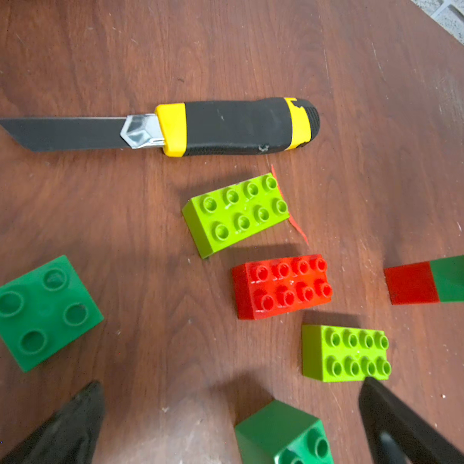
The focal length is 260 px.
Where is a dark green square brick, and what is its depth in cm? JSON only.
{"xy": [283, 434], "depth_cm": 12.7}
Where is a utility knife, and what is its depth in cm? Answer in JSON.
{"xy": [231, 126], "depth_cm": 17.3}
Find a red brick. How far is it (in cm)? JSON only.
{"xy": [283, 287], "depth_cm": 15.9}
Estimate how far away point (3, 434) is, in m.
0.104
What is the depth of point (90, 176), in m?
0.140
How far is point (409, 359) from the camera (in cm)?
22.9
